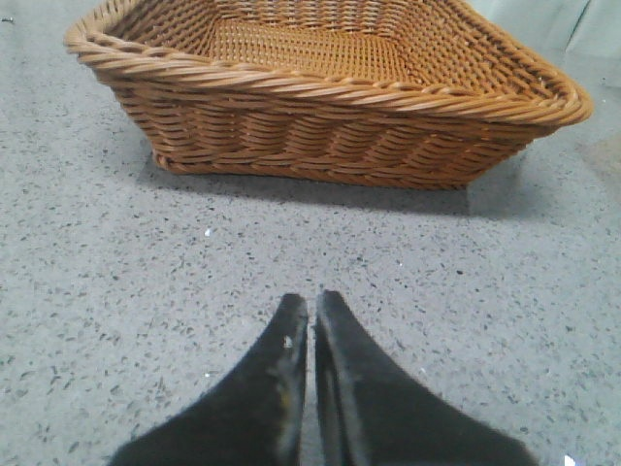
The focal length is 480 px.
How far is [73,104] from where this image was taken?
0.984 feet

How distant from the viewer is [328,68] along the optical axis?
386 millimetres

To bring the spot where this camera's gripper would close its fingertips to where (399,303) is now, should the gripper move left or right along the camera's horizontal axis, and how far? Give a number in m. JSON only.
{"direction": "right", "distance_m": 0.036}

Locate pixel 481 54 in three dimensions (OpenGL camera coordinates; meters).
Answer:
(0.113, 0.105, -0.320)

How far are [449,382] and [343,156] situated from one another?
11.9cm

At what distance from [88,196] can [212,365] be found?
113 mm

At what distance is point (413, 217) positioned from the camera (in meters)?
0.245

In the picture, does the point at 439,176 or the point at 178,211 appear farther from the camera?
the point at 439,176

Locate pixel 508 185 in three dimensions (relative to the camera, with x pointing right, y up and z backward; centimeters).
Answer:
(11.8, 1.7, -28.8)

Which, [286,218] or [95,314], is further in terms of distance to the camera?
[286,218]

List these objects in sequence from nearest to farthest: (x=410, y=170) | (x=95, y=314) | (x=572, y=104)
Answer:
1. (x=95, y=314)
2. (x=572, y=104)
3. (x=410, y=170)

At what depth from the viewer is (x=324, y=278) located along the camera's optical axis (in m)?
0.200

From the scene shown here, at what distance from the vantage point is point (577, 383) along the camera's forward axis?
172 mm

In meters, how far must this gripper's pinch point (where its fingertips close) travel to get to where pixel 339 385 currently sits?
0.046

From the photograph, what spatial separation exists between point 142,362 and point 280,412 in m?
0.108

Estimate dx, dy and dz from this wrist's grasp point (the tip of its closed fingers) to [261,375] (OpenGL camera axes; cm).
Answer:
(-0.7, 0.8, 4.2)

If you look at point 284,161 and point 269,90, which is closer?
point 269,90

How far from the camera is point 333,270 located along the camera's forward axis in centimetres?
20.4

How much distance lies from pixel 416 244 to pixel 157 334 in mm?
123

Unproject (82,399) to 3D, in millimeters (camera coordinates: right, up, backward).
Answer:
(-67, -55, -143)

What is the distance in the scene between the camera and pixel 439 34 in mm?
388

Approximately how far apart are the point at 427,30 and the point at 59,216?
331mm

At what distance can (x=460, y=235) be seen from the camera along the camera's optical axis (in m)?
0.238

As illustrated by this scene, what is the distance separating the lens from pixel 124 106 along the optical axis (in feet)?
0.711

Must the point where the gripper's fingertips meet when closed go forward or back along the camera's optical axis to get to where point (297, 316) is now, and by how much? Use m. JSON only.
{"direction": "back", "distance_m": 0.020}

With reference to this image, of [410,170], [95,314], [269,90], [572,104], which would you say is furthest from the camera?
[410,170]

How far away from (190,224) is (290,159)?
2.35 inches
